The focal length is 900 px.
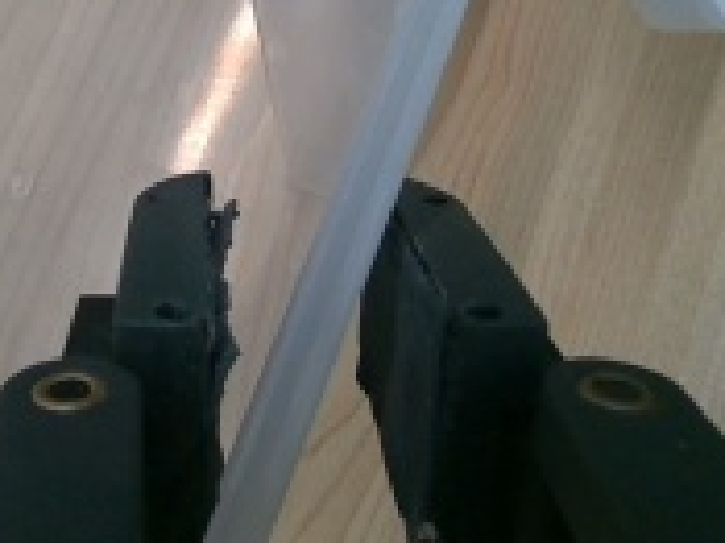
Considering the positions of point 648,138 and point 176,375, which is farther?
point 648,138

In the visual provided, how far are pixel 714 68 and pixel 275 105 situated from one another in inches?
3.37

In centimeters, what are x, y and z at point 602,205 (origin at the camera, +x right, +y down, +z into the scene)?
(4.4, -1.3, 18.1)

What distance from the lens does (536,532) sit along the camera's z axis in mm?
79

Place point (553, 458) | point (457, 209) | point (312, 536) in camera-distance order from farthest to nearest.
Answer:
point (312, 536) > point (457, 209) > point (553, 458)

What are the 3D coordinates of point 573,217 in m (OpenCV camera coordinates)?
(0.039, -0.011, 0.180)

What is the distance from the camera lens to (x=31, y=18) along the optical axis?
18.4 centimetres

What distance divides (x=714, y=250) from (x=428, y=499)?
0.115 m

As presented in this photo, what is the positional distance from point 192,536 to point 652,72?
142mm

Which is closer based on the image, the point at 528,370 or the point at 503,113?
the point at 528,370

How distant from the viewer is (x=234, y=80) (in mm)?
183

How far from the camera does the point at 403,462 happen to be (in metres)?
0.089

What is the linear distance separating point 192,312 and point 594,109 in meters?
0.127

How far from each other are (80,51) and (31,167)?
1.08 inches

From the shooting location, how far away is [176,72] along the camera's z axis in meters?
0.183

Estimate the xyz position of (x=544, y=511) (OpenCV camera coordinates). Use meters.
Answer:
(0.014, 0.019, 0.078)

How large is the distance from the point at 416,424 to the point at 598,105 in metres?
0.117

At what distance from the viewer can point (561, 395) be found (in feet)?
0.247

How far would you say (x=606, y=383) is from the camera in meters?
0.078

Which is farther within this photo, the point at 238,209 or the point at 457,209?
the point at 238,209

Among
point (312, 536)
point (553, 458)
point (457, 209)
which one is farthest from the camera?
point (312, 536)

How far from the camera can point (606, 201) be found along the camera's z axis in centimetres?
18.1

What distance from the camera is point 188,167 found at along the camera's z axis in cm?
18.0
